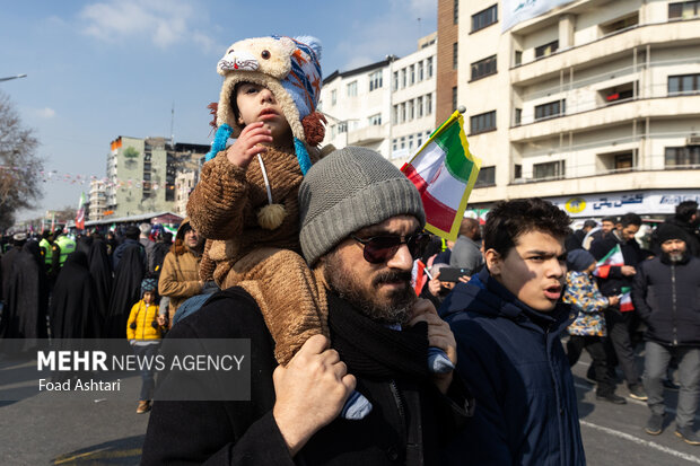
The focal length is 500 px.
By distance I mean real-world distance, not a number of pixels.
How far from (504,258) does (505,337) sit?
0.55m

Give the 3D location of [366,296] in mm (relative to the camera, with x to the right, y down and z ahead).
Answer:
(50, 192, 1518)

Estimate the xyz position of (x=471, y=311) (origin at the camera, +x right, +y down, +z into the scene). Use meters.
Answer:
(0.62, 0.41, 2.57)

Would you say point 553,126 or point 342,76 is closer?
point 553,126

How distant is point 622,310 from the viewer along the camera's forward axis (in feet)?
23.6

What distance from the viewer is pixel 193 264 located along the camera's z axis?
591 cm

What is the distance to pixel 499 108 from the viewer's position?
31469mm

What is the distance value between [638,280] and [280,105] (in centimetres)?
603

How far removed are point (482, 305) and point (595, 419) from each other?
465 centimetres

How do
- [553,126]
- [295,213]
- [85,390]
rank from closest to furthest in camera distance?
[295,213]
[85,390]
[553,126]

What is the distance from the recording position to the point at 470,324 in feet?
7.90

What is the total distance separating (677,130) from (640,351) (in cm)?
2025

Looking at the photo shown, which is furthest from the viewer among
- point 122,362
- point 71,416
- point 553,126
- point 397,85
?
point 397,85

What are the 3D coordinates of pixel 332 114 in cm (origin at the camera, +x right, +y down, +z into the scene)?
(-190, -1290, 5434)

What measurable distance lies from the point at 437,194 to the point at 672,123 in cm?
2757

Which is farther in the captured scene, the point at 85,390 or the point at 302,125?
the point at 85,390

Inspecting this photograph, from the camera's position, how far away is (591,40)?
90.9ft

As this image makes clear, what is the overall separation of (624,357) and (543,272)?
18.0ft

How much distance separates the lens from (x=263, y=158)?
1.68 m

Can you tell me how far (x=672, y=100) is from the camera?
79.4ft

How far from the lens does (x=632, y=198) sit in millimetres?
25359

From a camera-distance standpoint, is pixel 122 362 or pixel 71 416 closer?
pixel 71 416

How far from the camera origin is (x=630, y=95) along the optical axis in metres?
26.7
